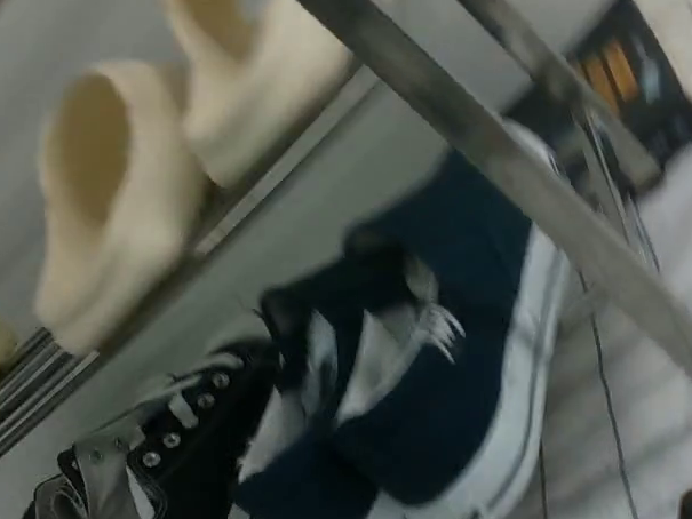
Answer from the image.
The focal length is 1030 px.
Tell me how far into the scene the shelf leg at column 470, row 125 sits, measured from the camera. 16 in
